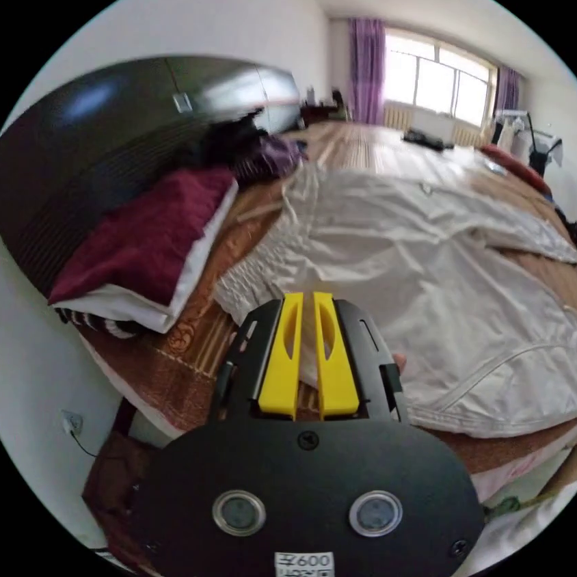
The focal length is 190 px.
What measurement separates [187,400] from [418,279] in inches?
13.45

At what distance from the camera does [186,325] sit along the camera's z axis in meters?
0.260

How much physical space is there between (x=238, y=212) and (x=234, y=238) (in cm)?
10.3

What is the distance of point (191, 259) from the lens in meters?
0.278

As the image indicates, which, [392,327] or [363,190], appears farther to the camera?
[363,190]

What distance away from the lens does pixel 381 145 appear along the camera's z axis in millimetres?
761

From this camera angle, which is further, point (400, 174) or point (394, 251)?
point (400, 174)

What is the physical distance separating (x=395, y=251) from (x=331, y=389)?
26.0 cm

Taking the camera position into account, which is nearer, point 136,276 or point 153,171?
point 136,276

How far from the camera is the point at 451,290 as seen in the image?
219mm

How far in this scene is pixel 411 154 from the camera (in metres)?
0.676

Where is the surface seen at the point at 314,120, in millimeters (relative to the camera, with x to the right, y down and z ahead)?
(220, -1754, 1557)

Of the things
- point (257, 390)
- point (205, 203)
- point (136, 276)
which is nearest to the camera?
point (257, 390)

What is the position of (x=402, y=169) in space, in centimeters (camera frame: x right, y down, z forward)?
(39.7, -43.5, 53.8)

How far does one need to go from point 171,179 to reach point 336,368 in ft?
1.543

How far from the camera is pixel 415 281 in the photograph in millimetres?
230

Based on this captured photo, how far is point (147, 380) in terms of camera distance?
0.693 ft

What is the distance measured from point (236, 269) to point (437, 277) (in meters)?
0.311

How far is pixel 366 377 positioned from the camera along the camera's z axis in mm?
67

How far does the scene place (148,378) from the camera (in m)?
0.213

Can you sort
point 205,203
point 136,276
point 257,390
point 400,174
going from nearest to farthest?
point 257,390 → point 136,276 → point 205,203 → point 400,174

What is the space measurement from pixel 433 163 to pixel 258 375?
3.395 ft

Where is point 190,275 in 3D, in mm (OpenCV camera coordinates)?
(-149, -20, 274)
